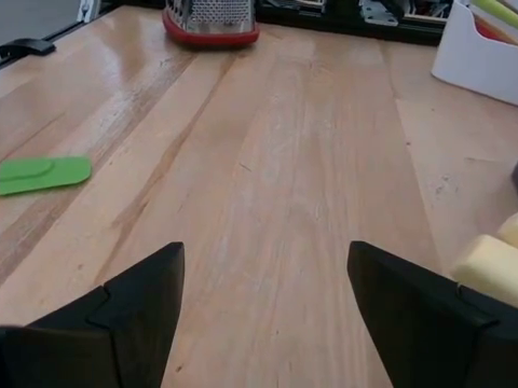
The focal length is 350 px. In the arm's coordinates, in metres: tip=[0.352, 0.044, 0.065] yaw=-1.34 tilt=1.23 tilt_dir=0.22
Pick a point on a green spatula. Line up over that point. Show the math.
Green spatula: pixel (31, 174)
Where the gripper would land: (246, 367)
Gap right in the picture ~ -0.146 m
Gap up in the picture ~ 0.123 m
Picture right, in the arm's axes = (cos(yaw), sin(yaw)) = (cos(-1.34), sin(-1.34)) = (0.229, -0.973)
Picture up, in the arm's axes = (-sin(yaw), cos(yaw)) = (0.973, 0.229)
Move = gap right * picture right + gap up * picture up = -0.146 * (0.229, -0.973) + 0.123 * (0.973, 0.229) = (0.086, 0.170) m
Goal = tip + move = (0.352, 0.044) + (0.086, 0.170) = (0.438, 0.214) m
Length of the move = sqrt(0.086**2 + 0.170**2) = 0.191 m
Lined up before the move (within 0.02 m)? 0.191 >= 0.02, so no
